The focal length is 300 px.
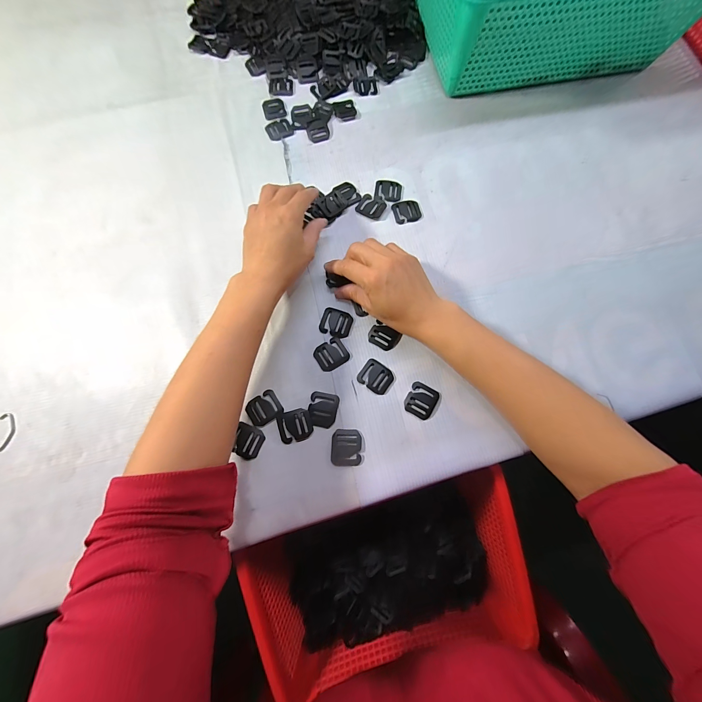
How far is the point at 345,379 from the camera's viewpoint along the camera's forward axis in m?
0.329

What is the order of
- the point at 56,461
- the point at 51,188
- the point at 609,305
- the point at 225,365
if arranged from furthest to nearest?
the point at 51,188 → the point at 609,305 → the point at 56,461 → the point at 225,365

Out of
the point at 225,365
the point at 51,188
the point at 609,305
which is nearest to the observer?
the point at 225,365

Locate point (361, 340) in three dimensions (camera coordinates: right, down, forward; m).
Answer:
(0.012, -0.012, 0.341)

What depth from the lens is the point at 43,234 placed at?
0.376 m

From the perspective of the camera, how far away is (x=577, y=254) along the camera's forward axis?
0.372 metres

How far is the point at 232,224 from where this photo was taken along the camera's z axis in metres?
0.380

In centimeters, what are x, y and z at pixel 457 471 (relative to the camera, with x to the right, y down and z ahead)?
(10.8, 12.2, 30.2)

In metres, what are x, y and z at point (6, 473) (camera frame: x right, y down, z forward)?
(-0.344, 0.122, 0.298)

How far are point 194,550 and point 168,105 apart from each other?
0.570 meters

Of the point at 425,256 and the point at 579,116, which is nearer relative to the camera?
the point at 425,256

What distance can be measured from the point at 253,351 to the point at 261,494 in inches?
5.61

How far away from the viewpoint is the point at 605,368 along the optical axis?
330 mm

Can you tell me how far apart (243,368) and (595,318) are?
1.273 feet

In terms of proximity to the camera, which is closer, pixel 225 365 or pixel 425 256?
pixel 225 365

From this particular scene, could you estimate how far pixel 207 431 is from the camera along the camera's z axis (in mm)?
228

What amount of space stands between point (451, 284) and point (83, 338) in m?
0.429

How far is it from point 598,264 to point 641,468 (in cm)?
25.6

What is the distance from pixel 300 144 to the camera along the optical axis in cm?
41.4

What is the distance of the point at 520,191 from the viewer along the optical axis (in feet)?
1.290

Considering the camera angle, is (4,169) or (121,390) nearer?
(121,390)

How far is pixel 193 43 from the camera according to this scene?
1.506ft

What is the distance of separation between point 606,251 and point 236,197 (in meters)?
0.478
